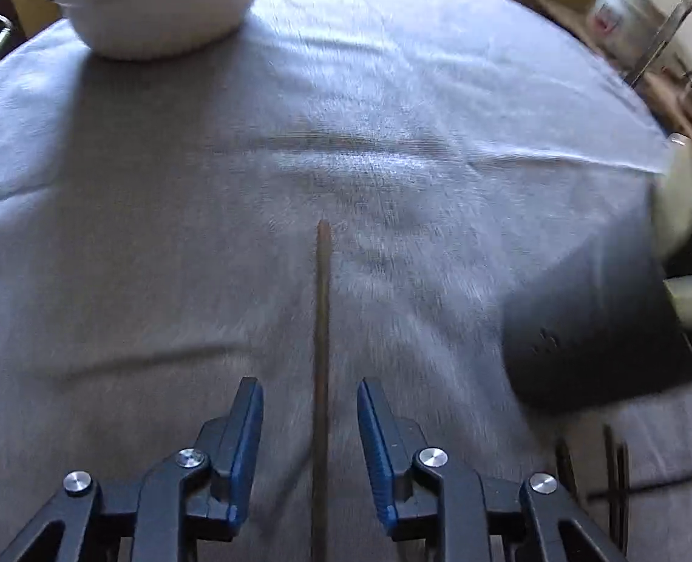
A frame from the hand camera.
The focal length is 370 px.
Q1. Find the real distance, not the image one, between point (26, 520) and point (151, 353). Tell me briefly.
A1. That's roughly 11.1 centimetres.

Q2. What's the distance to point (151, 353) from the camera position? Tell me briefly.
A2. Somewhere near 14.3 centimetres.

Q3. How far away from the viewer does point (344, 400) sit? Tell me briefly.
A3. It's 15.2 centimetres away.

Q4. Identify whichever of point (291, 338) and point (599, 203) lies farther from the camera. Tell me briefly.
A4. The more distant is point (599, 203).

